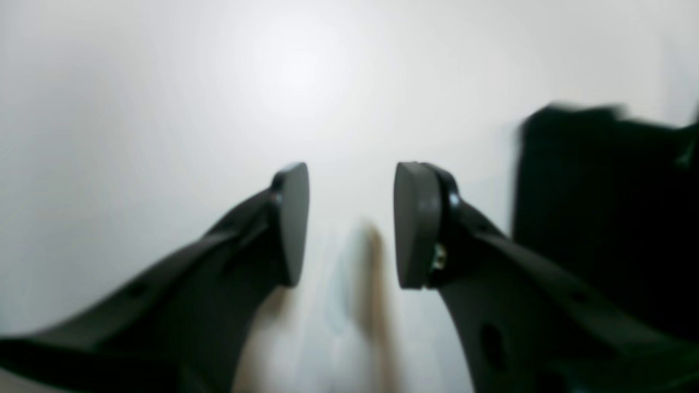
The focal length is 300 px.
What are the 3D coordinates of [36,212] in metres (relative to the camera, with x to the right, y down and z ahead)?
(-0.134, 0.005, 0.122)

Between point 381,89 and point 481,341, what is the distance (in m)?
0.12

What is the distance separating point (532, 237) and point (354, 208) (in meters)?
0.11

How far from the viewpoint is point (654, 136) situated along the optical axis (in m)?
0.20

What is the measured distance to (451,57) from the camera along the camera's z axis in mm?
165

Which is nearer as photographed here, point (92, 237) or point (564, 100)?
point (92, 237)

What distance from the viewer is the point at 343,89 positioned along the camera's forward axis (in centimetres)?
15.2

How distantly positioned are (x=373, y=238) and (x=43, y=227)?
144 millimetres

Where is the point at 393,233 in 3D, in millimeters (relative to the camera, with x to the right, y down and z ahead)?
(20, 18, 156)

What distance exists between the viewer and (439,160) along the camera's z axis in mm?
161

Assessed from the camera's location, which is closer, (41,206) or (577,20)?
(41,206)

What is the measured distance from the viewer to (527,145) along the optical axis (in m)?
0.17

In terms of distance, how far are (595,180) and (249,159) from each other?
0.20 metres

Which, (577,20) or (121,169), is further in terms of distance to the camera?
(577,20)

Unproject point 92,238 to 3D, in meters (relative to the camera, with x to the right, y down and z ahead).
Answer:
(-0.113, 0.017, 0.126)

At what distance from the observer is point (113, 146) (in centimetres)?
12.9

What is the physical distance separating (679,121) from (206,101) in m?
0.30

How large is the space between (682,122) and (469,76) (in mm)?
167

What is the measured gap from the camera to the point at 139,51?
13.3cm

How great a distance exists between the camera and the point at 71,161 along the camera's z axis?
4.95 inches

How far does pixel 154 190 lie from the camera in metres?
0.13
